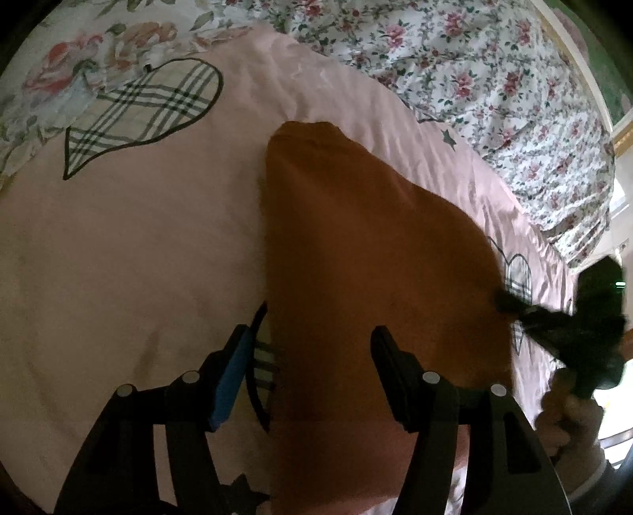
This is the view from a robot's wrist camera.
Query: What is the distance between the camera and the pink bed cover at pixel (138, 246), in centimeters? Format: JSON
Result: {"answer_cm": 13.2}
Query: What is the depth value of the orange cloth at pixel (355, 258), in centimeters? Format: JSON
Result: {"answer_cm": 16.6}
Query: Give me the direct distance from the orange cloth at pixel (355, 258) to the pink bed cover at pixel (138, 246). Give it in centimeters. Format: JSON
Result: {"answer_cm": 14.9}
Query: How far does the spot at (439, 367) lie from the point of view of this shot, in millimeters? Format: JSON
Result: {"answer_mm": 162}
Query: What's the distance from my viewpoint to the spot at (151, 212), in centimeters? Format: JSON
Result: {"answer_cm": 14.1}
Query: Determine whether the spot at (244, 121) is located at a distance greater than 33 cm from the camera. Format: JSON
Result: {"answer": false}
